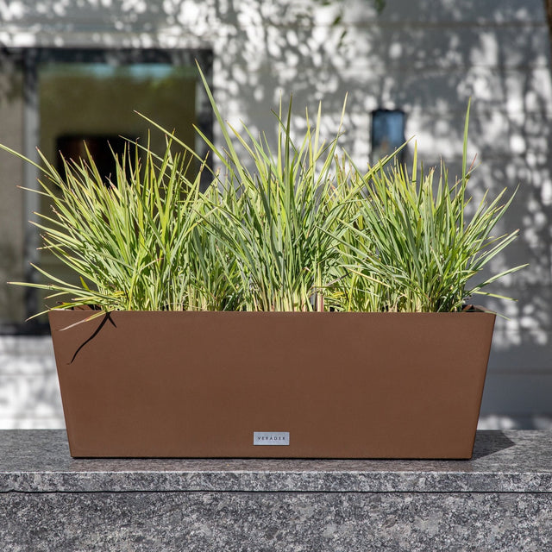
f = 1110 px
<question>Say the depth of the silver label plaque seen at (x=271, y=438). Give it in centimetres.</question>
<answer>Looks like 187.7 centimetres.</answer>
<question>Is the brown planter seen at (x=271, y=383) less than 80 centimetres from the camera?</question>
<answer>No</answer>
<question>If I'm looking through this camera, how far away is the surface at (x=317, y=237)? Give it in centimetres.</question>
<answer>194.7 centimetres or so.</answer>
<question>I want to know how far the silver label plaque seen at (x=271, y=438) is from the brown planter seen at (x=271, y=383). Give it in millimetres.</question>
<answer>The distance is about 95 millimetres.</answer>
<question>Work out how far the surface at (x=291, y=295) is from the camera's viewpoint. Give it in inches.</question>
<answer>76.6 inches or so.</answer>
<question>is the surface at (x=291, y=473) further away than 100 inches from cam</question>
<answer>No</answer>
